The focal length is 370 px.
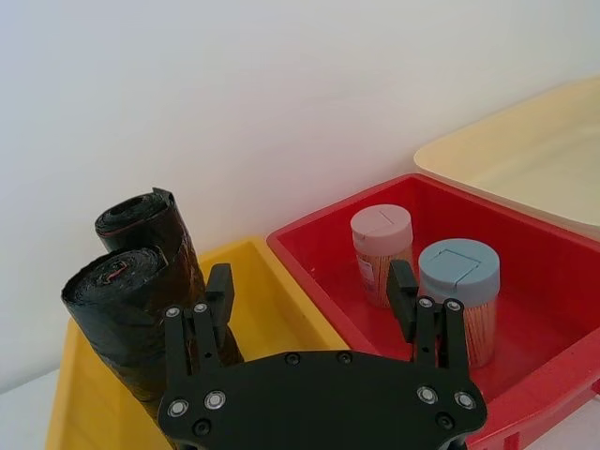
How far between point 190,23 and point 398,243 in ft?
0.800

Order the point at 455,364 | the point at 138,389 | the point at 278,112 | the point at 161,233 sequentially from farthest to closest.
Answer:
the point at 278,112, the point at 161,233, the point at 138,389, the point at 455,364

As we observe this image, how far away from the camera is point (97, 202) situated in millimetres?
330

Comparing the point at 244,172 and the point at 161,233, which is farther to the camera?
the point at 244,172

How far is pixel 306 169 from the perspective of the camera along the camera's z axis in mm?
395

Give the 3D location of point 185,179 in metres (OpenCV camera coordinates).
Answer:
(-0.107, -0.044, 0.347)

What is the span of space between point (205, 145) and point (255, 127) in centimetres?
5.0

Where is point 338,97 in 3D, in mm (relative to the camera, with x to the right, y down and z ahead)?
(41, -133, 380)

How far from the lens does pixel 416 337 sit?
14.4 cm

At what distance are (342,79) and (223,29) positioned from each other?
12.9 centimetres

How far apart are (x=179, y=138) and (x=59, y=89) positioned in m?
0.095

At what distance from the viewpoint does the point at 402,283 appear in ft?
0.530

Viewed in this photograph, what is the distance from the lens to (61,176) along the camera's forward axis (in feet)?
1.013

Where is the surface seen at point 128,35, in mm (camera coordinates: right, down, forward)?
(-130, -146, 280)

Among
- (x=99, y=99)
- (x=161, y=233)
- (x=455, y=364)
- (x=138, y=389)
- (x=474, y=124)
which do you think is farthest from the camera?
(x=474, y=124)

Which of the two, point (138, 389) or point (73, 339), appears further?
point (73, 339)

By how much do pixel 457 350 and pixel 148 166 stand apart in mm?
292

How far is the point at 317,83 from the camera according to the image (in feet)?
1.191

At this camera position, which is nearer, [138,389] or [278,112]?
[138,389]

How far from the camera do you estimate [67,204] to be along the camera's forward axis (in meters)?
0.321

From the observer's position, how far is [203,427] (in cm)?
10.1

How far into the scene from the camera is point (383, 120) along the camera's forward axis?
0.419 m

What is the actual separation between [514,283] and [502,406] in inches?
7.18
